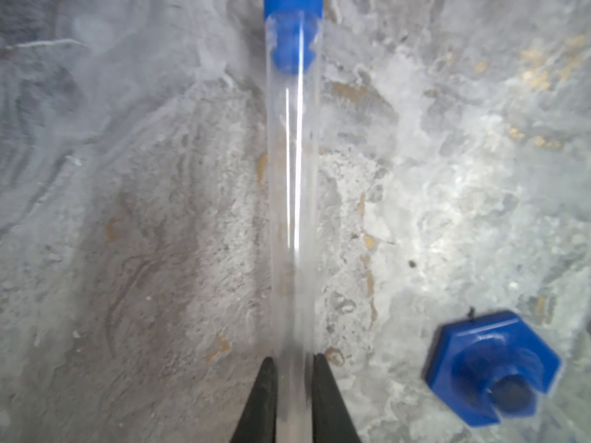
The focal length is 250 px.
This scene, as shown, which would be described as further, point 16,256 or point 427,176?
point 16,256

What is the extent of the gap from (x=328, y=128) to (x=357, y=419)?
10.9 cm

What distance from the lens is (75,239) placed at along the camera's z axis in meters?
0.10

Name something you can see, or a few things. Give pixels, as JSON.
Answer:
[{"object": "clear test tube", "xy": [293, 192]}]

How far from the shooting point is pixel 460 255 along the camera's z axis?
0.285ft

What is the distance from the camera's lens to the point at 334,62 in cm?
8.2

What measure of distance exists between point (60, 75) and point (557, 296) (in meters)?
0.19

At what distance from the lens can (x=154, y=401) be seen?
0.11m

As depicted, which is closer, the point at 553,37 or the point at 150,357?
the point at 553,37

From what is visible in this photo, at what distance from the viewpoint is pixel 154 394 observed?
11.0 centimetres

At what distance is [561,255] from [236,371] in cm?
12.6

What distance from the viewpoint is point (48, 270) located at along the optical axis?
0.10 metres

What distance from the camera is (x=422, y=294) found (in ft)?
0.30

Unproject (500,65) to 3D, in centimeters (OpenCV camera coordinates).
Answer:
(6.2, -4.4, 7.7)

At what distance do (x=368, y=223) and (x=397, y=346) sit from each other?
0.152 ft

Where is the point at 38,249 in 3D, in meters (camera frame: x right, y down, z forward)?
(-0.110, 0.011, 0.104)

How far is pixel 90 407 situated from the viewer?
0.12 m
